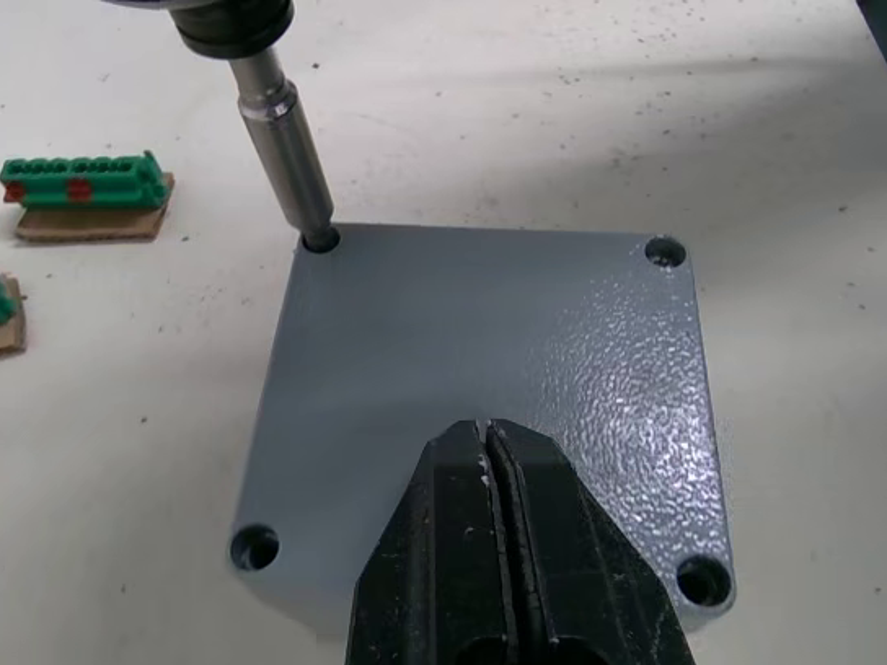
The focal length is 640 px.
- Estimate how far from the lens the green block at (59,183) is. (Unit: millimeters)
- The depth is 194 millimetres.
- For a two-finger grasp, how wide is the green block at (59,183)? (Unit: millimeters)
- 14 millimetres, roughly.
